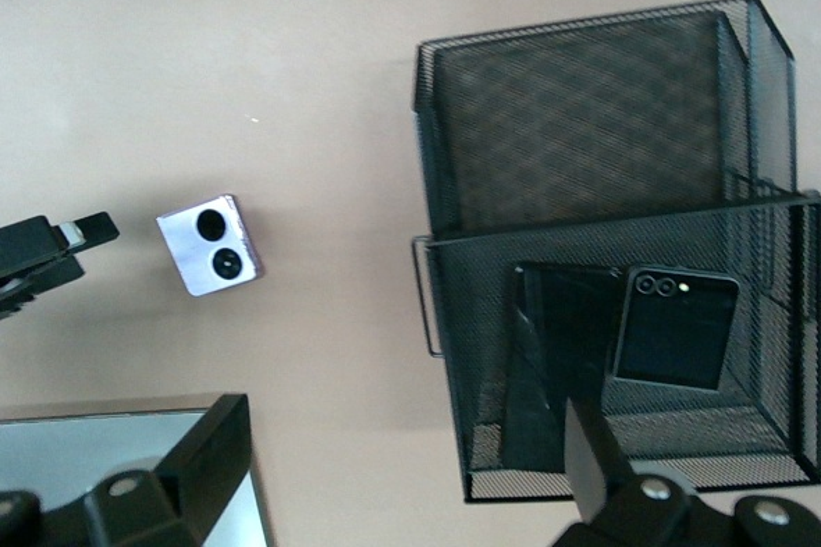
Is the black slab phone at pixel column 536, row 366 to your left, gripper-wise? Format: JSON

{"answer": false}

How far must the end effector move forward until its tips are level with the black slab phone at pixel column 536, row 366 in inches? A rough figure will do. Format: JSON

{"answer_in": 8}

